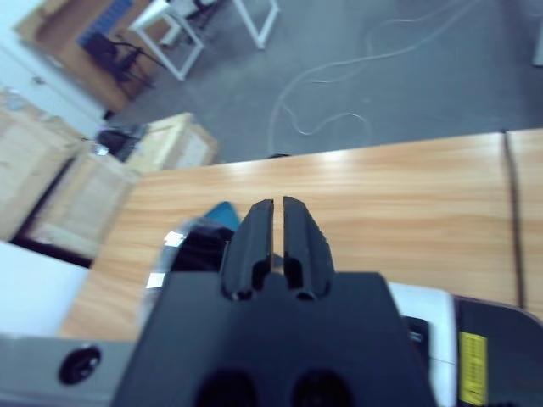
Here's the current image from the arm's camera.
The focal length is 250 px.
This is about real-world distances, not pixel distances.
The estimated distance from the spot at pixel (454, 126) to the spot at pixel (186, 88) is 2985 millimetres.
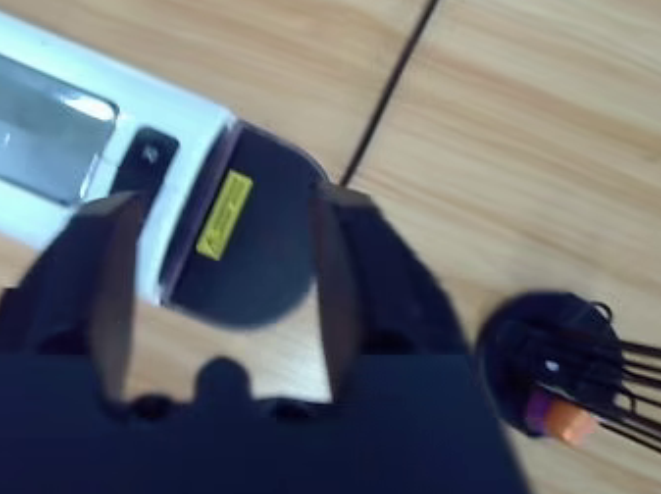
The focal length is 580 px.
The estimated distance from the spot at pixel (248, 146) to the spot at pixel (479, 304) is 265 millimetres.
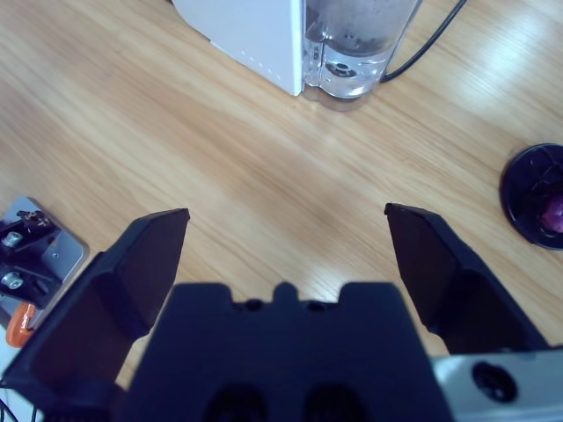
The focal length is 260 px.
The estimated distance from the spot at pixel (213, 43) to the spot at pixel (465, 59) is 288 millimetres.
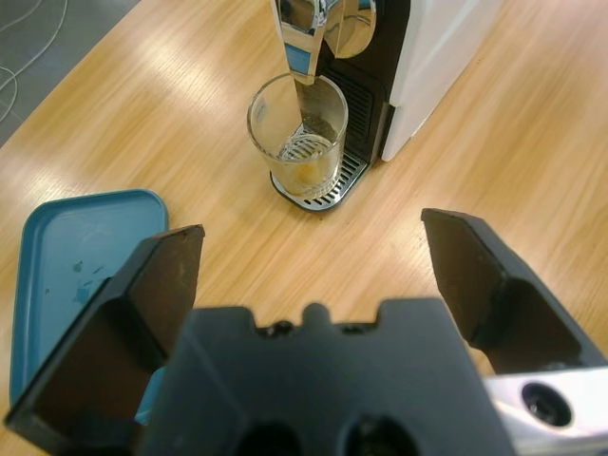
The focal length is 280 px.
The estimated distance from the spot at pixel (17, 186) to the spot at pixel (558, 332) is 506 millimetres.
